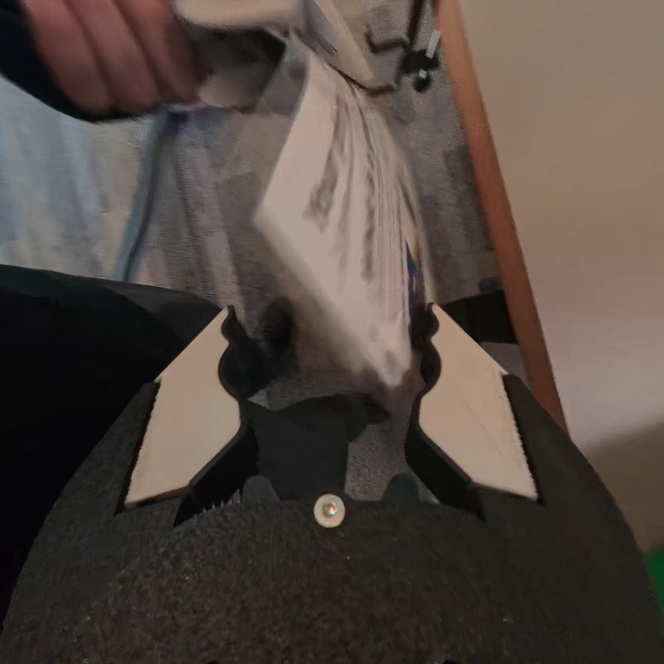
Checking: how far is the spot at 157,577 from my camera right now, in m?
0.043 metres
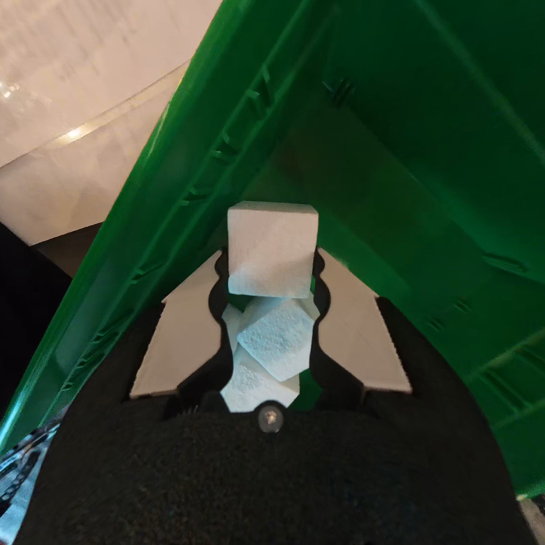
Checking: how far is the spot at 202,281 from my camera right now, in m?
0.103 metres
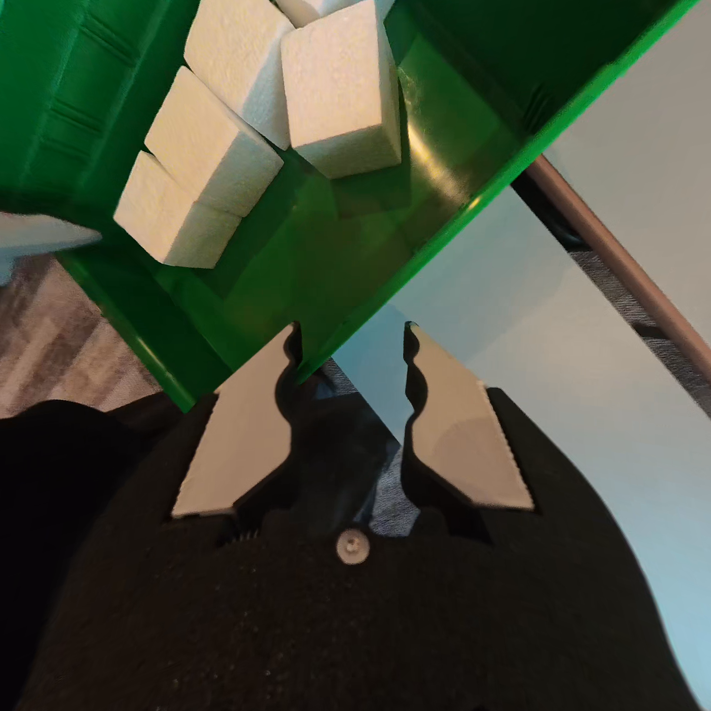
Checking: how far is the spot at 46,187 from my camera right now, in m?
0.190 metres
